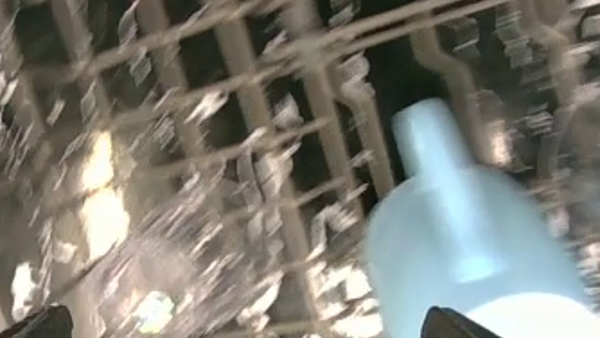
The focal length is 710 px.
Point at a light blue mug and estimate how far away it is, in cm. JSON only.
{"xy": [458, 240], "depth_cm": 23.4}
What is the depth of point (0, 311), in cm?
40.5
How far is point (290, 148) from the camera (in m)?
0.365
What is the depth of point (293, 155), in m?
0.365
